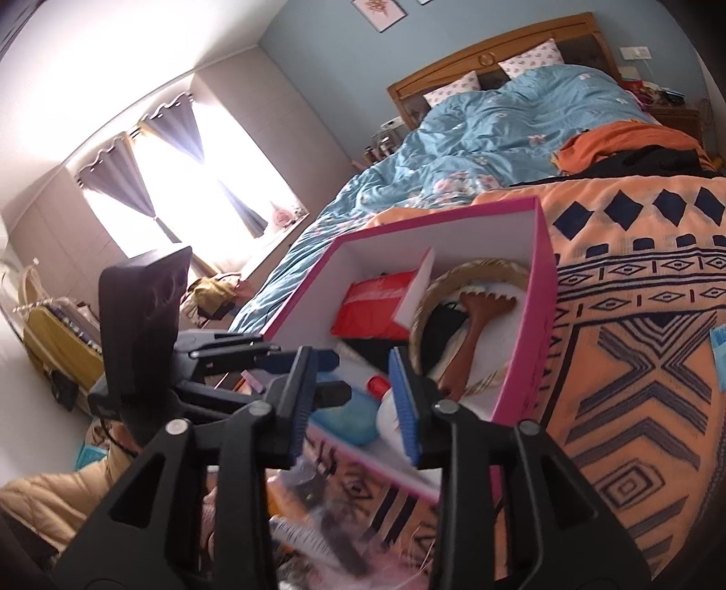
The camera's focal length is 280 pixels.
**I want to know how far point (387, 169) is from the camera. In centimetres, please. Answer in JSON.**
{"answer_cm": 148.4}

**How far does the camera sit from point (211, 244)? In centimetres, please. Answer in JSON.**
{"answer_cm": 230.7}

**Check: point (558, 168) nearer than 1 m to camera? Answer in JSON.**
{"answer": true}

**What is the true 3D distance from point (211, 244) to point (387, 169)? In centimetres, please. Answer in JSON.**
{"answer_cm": 172.1}

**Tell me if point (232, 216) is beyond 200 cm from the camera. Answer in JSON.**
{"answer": true}

